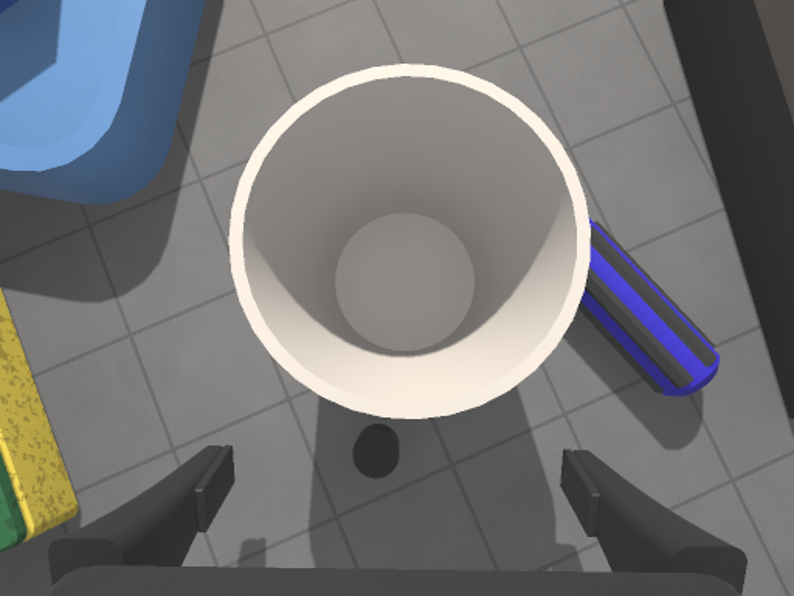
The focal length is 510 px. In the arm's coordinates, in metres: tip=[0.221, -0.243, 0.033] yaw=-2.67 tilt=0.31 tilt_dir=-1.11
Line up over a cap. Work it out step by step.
Cap: at (376, 450)
Spot straight below the gripper: (397, 455)
Error right in the picture ~ -0.006 m
Error up in the picture ~ 0.001 m
Picture right, in the arm's axes = (cos(yaw), sin(yaw)) = (cos(-2.67), sin(-2.67)) = (-0.891, -0.454)
Picture up, in the arm's axes = (-sin(yaw), cos(yaw)) = (0.454, -0.891)
Move = error right * picture right + error up * picture up = -0.006 * (-0.891, -0.454) + 0.001 * (0.454, -0.891) = (0.006, 0.002) m
Target = tip + move = (0.221, -0.243) + (0.006, 0.002) = (0.227, -0.241) m
Distance to move = sqrt(0.006**2 + 0.002**2) = 0.006 m
Lined up before the move (within 0.02 m)? 0.006 < 0.02, so yes
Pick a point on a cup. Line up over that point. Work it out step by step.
Cup: at (410, 241)
Spot straight below the gripper: (397, 455)
Error right in the picture ~ 0.005 m
Error up in the picture ~ 0.073 m
Picture right, in the arm's axes = (cos(yaw), sin(yaw)) = (cos(-2.67), sin(-2.67)) = (-0.891, -0.454)
Picture up, in the arm's axes = (-sin(yaw), cos(yaw)) = (0.454, -0.891)
Move = error right * picture right + error up * picture up = 0.005 * (-0.891, -0.454) + 0.073 * (0.454, -0.891) = (0.029, -0.067) m
Target = tip + move = (0.221, -0.243) + (0.029, -0.067) = (0.250, -0.310) m
Distance to move = sqrt(0.029**2 + (-0.067)**2) = 0.073 m
Lined up before the move (within 0.02 m)? 0.073 >= 0.02, so no
